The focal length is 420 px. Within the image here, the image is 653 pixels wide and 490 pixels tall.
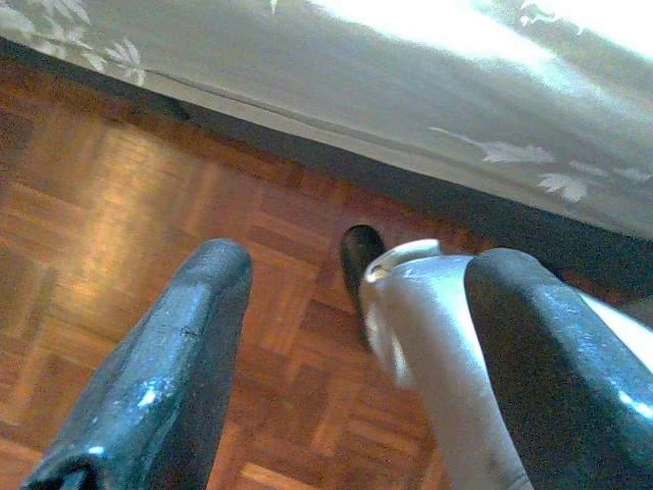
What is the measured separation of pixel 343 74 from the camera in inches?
12.70

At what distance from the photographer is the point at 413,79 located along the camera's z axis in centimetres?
30.2

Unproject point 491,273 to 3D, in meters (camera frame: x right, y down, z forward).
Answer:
(0.036, 0.007, 0.092)

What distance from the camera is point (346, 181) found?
670 mm

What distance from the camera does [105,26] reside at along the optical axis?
37.7cm

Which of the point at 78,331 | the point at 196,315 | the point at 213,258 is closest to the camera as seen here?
the point at 196,315

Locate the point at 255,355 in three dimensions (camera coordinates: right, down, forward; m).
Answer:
(-0.120, 0.181, 0.671)

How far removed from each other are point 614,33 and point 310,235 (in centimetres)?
48.3

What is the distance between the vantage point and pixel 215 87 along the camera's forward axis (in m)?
0.413

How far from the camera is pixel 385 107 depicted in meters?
0.352

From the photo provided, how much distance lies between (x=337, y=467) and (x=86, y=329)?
46.3cm

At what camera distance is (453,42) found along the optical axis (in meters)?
0.266

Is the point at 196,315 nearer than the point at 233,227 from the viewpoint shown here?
Yes

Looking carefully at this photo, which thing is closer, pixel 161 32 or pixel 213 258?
pixel 213 258

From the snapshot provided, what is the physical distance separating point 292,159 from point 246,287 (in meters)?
0.583

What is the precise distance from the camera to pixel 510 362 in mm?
82

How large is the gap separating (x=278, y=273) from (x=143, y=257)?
217 mm

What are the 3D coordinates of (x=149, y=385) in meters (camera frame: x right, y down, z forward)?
(-0.024, 0.019, 0.055)

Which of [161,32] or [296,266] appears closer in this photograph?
[161,32]

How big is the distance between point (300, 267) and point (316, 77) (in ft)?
1.240

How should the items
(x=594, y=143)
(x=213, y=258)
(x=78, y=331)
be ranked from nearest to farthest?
(x=213, y=258)
(x=594, y=143)
(x=78, y=331)

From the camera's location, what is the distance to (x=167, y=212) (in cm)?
66.3

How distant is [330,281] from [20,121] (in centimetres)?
55.7
